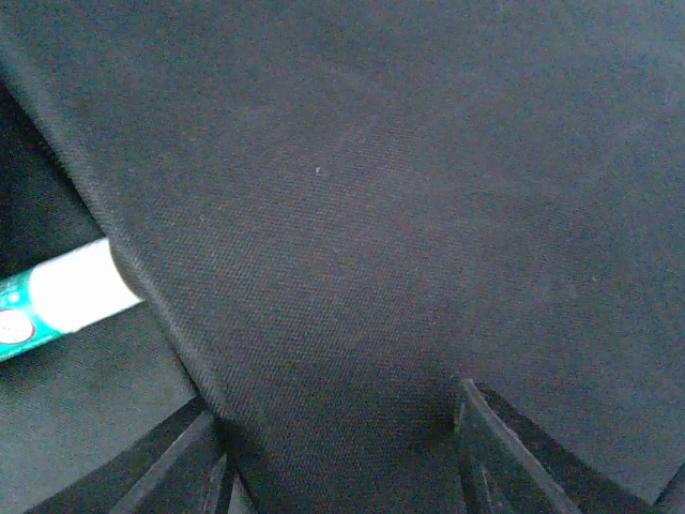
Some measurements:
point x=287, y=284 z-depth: 3.5 inches.
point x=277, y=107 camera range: 4.1 inches.
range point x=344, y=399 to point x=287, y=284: 1.1 inches.
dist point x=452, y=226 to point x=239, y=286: 2.3 inches.
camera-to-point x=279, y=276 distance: 3.5 inches.
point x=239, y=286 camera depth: 3.3 inches.
